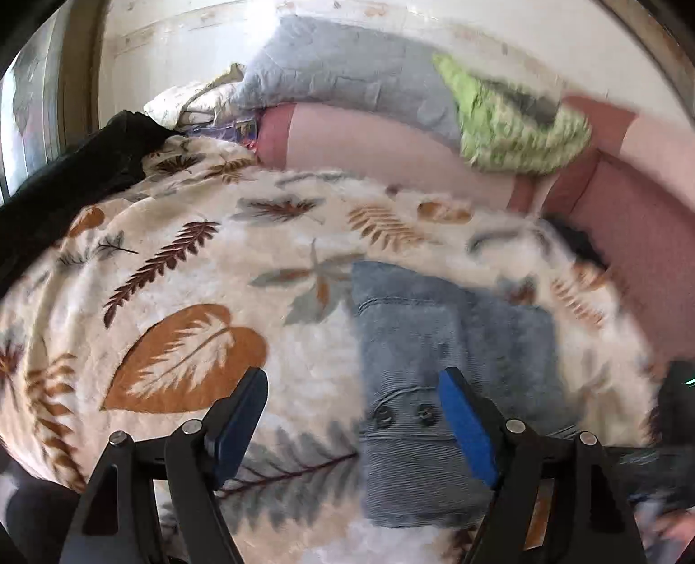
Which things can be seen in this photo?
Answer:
Gripper fingers, folded denim, leaf-patterned blanket, grey pillow, green patterned cloth, pink cushions, black fabric
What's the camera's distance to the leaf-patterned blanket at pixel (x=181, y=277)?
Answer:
approximately 27.3 centimetres
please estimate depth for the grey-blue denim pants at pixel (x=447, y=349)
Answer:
approximately 19.7 centimetres
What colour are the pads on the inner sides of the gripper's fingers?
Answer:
The pads on the gripper's fingers are blue.
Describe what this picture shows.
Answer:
A two-fingered gripper reaches over a leaf-patterned blanket with a folded piece of denim on it, with cushions and other fabrics behind.
